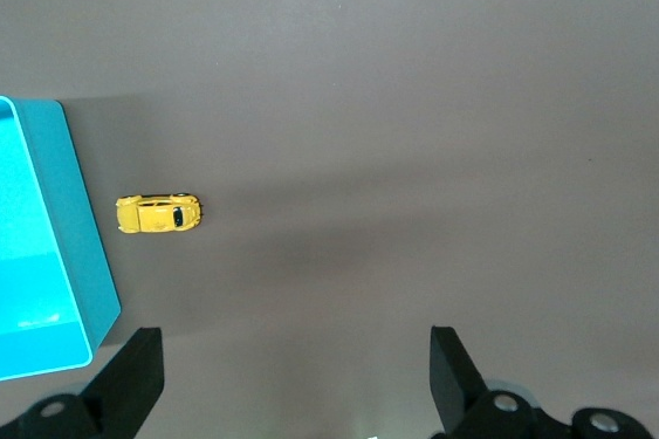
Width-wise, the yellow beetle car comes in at 46 mm.
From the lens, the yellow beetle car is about 566 mm away.
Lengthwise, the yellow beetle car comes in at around 104 mm.
